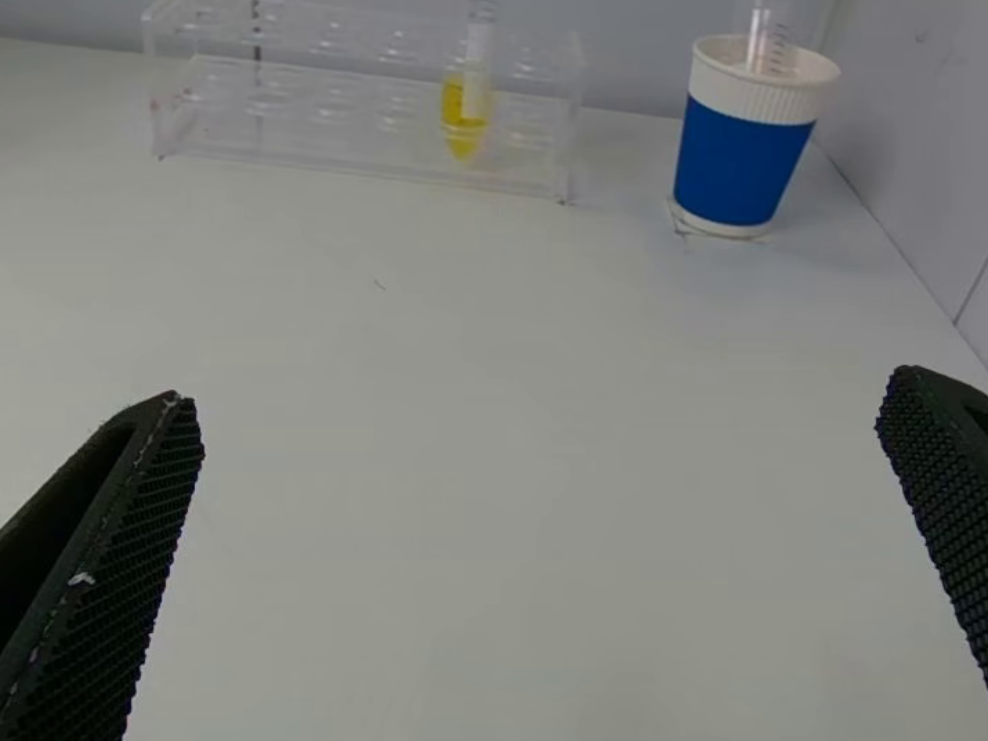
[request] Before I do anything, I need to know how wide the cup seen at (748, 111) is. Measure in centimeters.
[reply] 6.3 centimetres
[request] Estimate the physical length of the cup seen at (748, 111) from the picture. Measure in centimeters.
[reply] 8.9 centimetres
